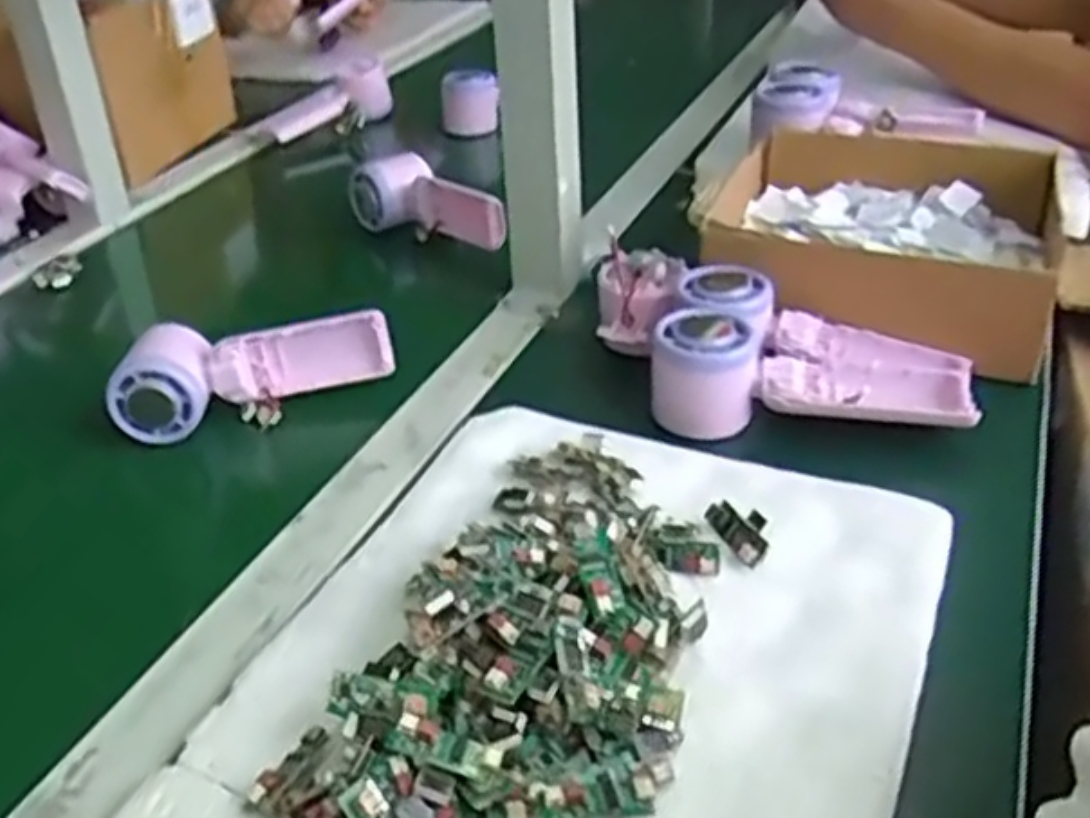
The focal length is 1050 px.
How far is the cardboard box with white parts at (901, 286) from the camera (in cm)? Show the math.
Edge pixels: (701, 240), (1057, 277)
Physical size ≈ 23.8 cm
Size in the image = sqrt((1057 - 701)^2 + (277 - 240)^2) = 358 px
Depth = focal length * physical size / size in the image = 1050 * 23.8 / 358 = 69.8 cm
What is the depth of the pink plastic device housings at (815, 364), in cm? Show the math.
Edge pixels: (651, 381), (970, 364)
Physical size ≈ 18.1 cm
Size in the image = sqrt((970 - 651)^2 + (381 - 364)^2) = 319 px
Depth = focal length * physical size / size in the image = 1050 * 18.1 / 319 = 59.6 cm
